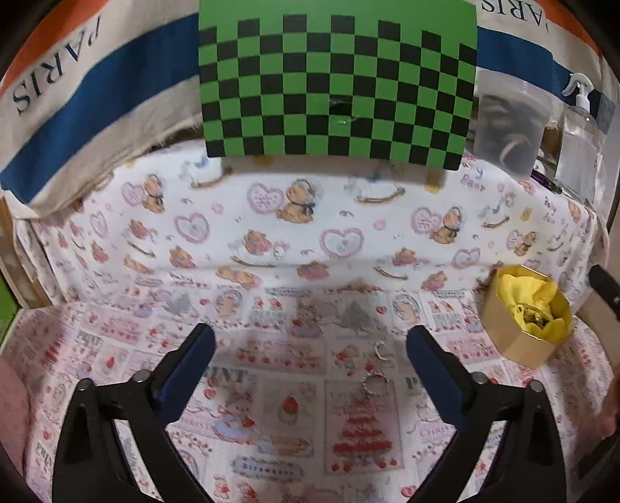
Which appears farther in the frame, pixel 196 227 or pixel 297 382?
pixel 196 227

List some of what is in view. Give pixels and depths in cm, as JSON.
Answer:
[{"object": "printed cloth", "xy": [271, 387], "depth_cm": 15.2}]

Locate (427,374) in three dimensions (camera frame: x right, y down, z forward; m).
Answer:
(0.050, 0.049, 0.082)

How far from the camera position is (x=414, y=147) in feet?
0.42

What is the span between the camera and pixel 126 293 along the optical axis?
0.733 feet

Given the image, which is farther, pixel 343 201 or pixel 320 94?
pixel 343 201

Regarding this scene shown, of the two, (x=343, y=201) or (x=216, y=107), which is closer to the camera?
(x=216, y=107)

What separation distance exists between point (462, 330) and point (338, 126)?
21.1 cm

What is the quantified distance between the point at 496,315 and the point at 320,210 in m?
0.20

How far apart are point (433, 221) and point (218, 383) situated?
0.706 feet

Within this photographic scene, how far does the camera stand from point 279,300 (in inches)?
8.80

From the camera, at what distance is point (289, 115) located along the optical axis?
0.398 ft

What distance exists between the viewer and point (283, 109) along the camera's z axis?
0.12m

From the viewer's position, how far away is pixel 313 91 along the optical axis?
0.363ft

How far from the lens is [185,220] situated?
189 millimetres

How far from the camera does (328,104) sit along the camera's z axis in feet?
0.38

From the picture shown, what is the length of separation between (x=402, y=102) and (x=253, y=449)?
0.23 meters

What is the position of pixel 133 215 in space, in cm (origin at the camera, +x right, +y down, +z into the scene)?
(-17.4, -4.2, 18.7)
